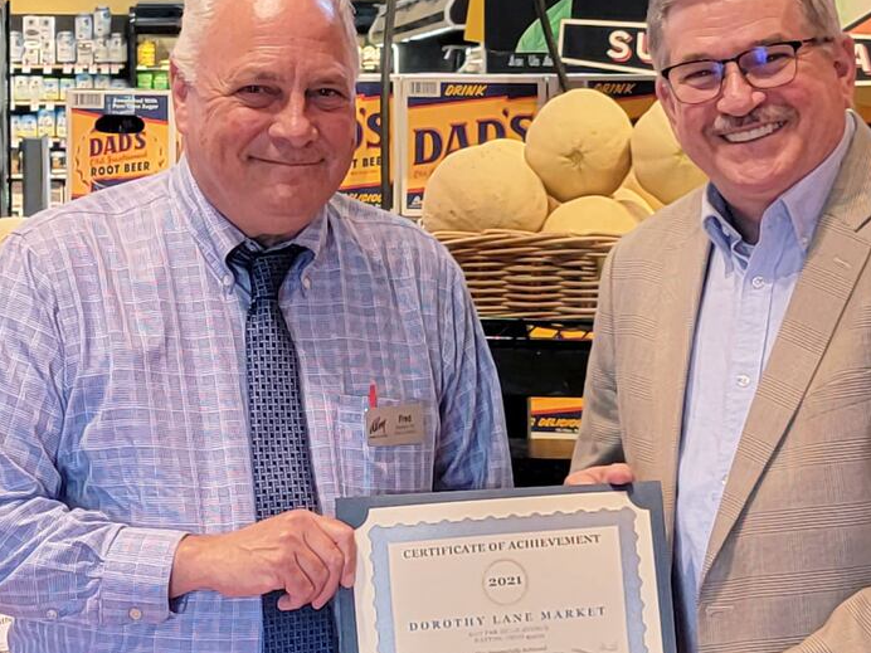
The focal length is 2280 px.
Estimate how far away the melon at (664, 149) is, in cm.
344.3
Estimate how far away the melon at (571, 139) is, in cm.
339.5
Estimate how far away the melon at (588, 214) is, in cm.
330.5
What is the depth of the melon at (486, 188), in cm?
331.2
